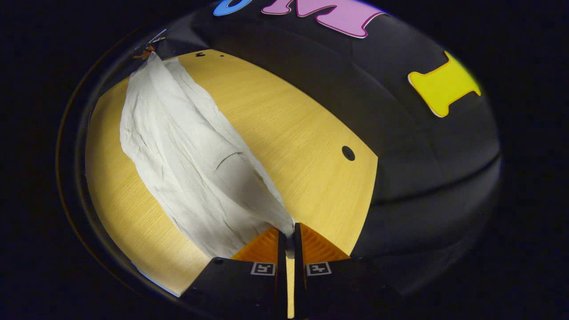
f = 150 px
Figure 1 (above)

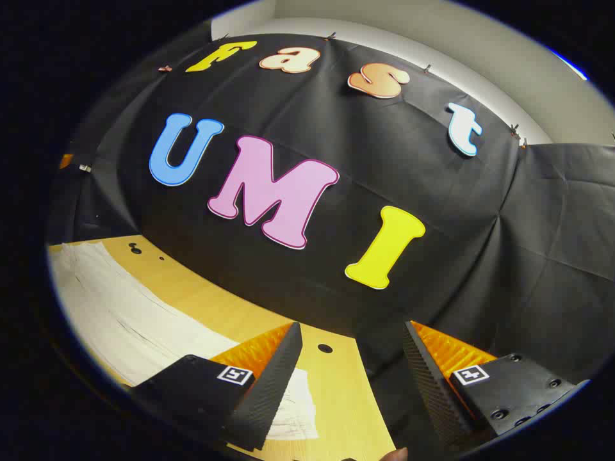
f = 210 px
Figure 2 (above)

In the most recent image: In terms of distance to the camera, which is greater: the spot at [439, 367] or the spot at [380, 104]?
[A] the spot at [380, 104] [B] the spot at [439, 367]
A
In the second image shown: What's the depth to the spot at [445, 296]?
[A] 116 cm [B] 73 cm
B
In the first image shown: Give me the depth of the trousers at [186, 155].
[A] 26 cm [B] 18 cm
B
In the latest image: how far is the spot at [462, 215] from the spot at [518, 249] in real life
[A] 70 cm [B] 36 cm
B
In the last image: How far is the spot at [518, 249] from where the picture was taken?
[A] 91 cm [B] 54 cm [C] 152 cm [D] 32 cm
B
